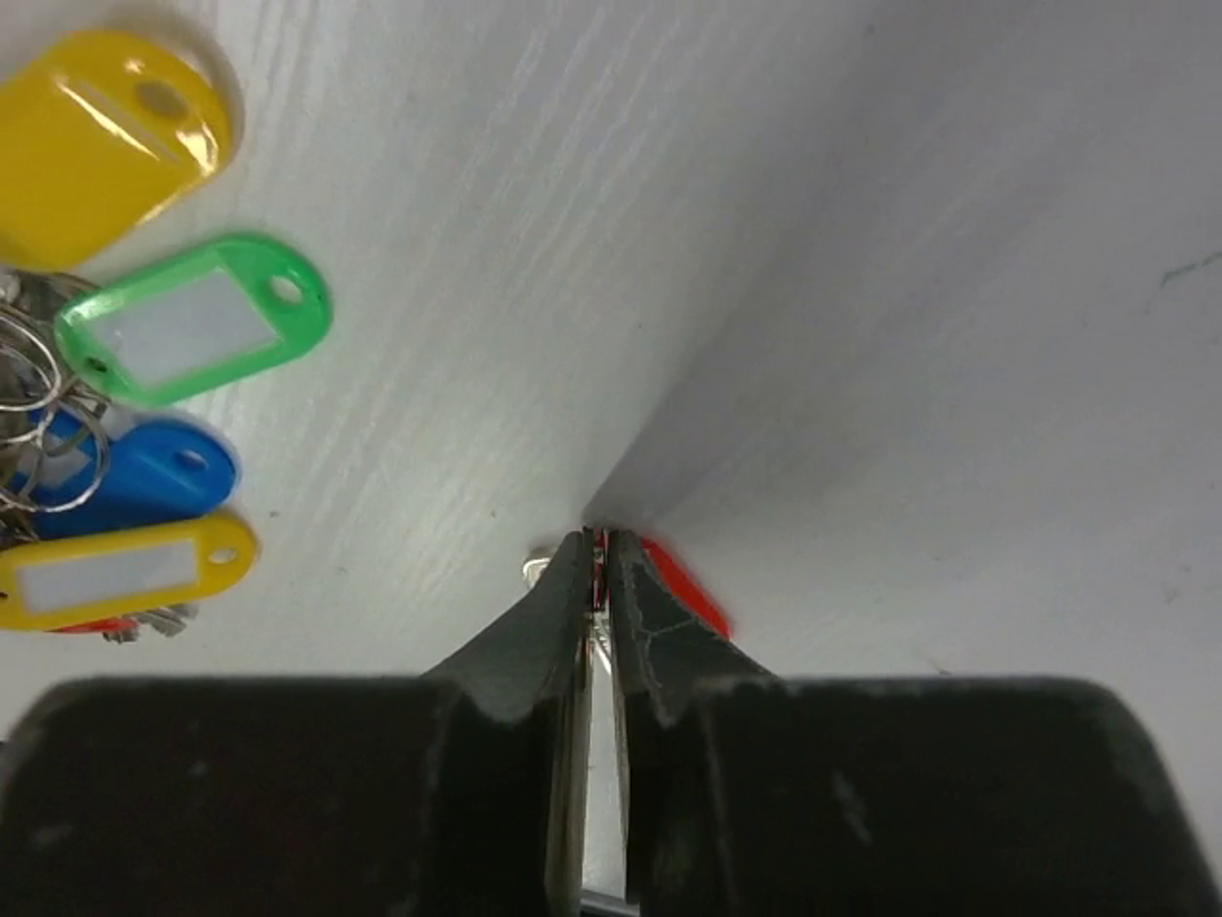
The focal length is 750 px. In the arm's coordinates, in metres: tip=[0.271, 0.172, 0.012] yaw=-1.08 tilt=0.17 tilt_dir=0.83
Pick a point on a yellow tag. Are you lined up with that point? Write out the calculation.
Yellow tag: at (69, 581)
Going straight down, the gripper lands at: (603, 527)
Gap right in the picture ≈ -0.105 m
Gap up in the picture ≈ -0.004 m
Picture right, in the arm's axes = (cos(yaw), sin(yaw)) = (cos(-1.08), sin(-1.08)) = (0.471, -0.882)
Picture up, in the arm's axes = (-sin(yaw), cos(yaw)) = (0.882, 0.471)
Move = gap right × picture right + gap up × picture up = -0.105 × (0.471, -0.882) + (-0.004) × (0.882, 0.471) = (-0.053, 0.091) m
Goal = tip + move = (0.271, 0.172) + (-0.053, 0.091) = (0.218, 0.263) m
Distance to move = √((-0.053)² + 0.091²) = 0.105 m
Lined up (within 0.02 m)? 0.105 ≥ 0.02, so no
